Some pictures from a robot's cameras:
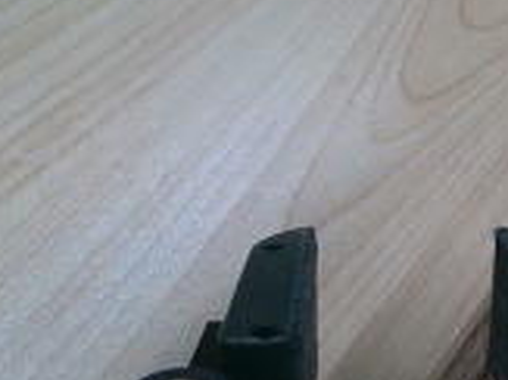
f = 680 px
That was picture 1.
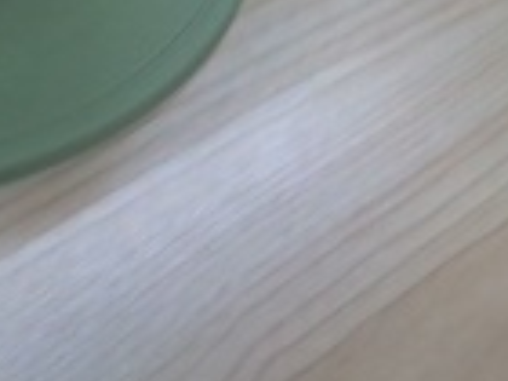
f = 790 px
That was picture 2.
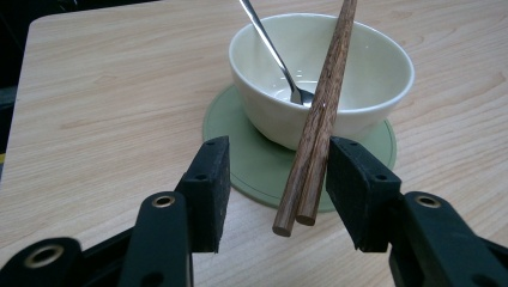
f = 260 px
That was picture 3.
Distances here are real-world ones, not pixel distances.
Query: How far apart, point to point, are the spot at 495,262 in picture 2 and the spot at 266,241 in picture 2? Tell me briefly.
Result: Roughly 0.040 m in a straight line.
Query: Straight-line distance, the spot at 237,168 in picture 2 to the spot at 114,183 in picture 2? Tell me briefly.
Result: Straight line: 0.023 m.
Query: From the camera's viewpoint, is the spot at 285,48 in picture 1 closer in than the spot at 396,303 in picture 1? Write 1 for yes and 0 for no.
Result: 0
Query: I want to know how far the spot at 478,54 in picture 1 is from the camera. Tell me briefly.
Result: 0.163 m, roughly.
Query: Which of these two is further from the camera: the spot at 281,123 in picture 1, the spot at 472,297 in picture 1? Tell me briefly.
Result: That's the spot at 281,123 in picture 1.
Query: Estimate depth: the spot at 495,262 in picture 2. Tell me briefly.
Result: About 0.142 m.
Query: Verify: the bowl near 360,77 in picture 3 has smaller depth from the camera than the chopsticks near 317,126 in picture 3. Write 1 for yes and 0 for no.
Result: 0
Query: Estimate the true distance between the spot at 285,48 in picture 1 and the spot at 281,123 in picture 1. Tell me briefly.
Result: About 0.022 m apart.
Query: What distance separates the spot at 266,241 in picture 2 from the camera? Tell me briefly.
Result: Looks like 0.137 m.
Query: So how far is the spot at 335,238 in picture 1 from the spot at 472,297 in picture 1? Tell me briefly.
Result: It's about 0.029 m.
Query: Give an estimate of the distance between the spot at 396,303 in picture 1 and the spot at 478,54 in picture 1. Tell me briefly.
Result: About 0.071 m.
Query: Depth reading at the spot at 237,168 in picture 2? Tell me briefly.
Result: 0.144 m.
